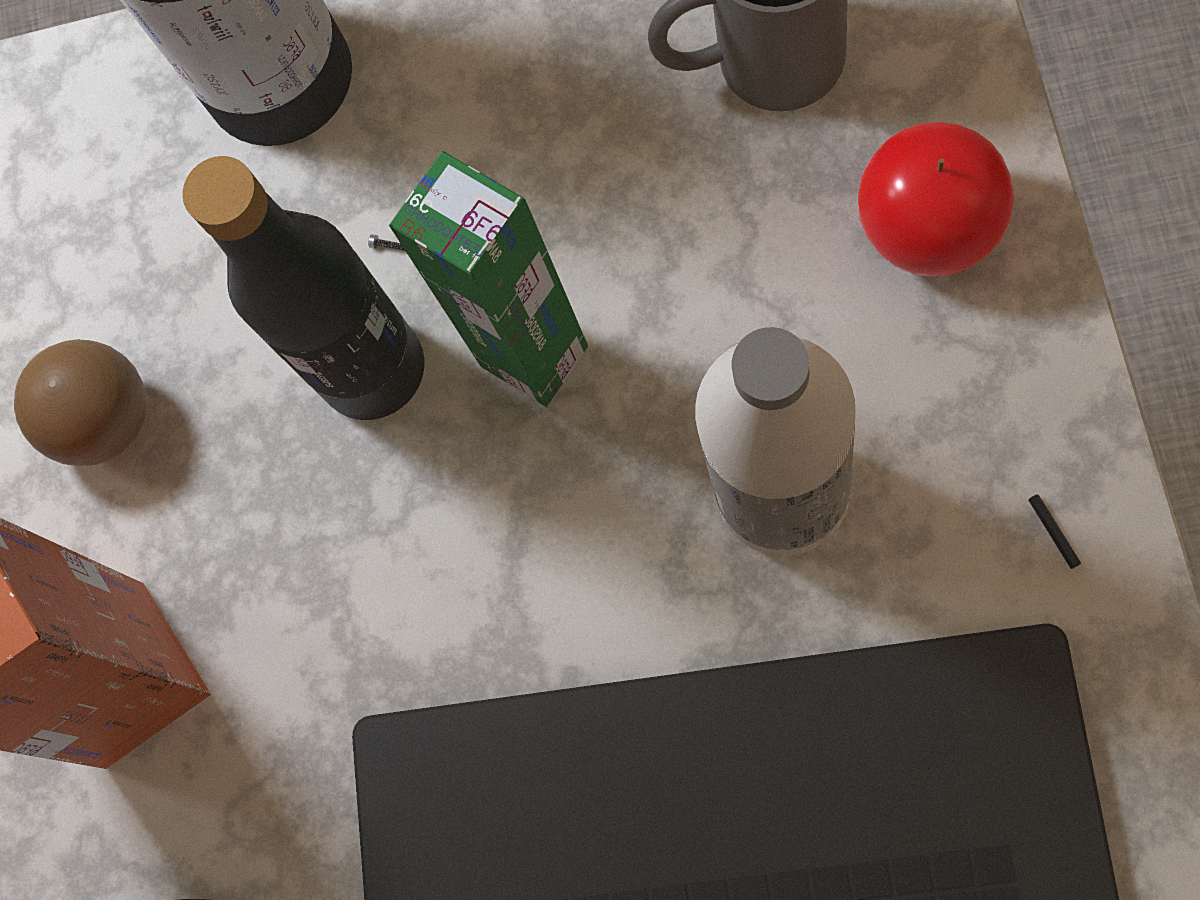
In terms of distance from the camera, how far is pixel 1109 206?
1.778 meters

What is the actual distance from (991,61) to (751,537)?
0.297m

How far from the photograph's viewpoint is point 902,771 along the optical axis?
30.61 inches

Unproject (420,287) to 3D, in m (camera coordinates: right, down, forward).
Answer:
(-0.098, -0.088, 0.889)

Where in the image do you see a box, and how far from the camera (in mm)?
(492,276), 697 mm

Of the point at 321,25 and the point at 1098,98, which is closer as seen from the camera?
the point at 321,25

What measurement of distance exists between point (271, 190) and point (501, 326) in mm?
243

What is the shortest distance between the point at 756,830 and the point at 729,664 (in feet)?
0.271

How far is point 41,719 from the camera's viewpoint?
73.2 centimetres

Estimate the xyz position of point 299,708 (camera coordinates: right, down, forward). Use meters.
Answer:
(-0.154, 0.132, 0.836)

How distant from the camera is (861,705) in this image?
2.585ft

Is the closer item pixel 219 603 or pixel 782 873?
pixel 782 873

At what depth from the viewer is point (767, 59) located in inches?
32.83

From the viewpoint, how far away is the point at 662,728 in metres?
0.798

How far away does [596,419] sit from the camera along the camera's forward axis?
85.6cm

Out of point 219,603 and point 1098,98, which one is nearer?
point 219,603

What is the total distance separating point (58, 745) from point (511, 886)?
225 mm

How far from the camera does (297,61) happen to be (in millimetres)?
862
